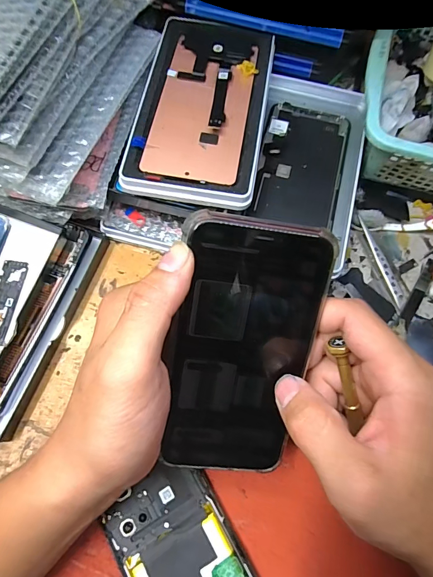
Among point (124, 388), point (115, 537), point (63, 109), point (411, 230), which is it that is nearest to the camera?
point (124, 388)

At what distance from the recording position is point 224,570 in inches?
9.15

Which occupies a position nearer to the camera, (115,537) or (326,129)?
(115,537)

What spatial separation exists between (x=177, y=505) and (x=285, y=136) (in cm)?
30.5

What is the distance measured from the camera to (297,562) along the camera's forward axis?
0.793ft

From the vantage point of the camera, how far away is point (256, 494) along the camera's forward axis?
0.25m

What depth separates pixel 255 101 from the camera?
293 millimetres

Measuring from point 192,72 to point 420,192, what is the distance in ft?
0.74

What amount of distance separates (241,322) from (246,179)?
12.5 cm

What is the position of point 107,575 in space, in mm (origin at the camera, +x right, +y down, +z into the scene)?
(-71, 187, 236)

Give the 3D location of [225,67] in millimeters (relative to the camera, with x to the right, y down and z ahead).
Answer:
(7, -187, 306)

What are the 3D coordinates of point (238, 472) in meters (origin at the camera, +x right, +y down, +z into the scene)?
(0.016, 0.133, 0.261)

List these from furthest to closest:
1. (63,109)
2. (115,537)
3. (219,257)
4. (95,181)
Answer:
(95,181), (63,109), (115,537), (219,257)

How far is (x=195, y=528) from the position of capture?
24.0 centimetres

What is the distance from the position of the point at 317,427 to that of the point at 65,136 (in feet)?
0.86

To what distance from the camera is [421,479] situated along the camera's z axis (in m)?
0.16

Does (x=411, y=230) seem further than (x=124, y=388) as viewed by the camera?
Yes

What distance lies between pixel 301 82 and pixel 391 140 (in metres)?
0.11

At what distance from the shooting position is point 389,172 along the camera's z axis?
1.041ft

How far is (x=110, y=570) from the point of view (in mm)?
237

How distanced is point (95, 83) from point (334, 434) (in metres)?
0.30

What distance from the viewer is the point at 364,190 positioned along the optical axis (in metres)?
0.34

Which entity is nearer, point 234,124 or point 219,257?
point 219,257
